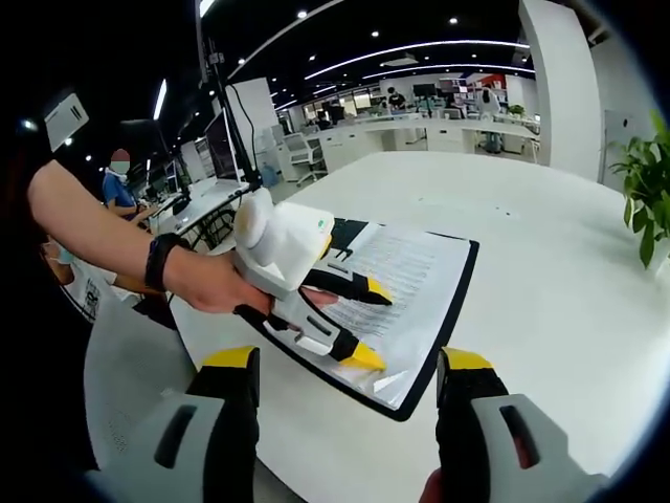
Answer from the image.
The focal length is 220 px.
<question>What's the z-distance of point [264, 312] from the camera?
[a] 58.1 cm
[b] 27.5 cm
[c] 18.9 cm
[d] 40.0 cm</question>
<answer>[c] 18.9 cm</answer>
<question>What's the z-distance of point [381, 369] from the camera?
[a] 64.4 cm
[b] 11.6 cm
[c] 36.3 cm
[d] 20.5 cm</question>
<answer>[d] 20.5 cm</answer>
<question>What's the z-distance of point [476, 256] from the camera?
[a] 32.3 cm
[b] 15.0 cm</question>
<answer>[a] 32.3 cm</answer>
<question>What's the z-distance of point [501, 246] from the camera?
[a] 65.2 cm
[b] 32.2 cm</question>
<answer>[b] 32.2 cm</answer>
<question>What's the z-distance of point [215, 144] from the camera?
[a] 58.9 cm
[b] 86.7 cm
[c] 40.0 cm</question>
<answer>[a] 58.9 cm</answer>
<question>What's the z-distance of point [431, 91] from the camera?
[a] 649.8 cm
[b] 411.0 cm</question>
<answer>[b] 411.0 cm</answer>
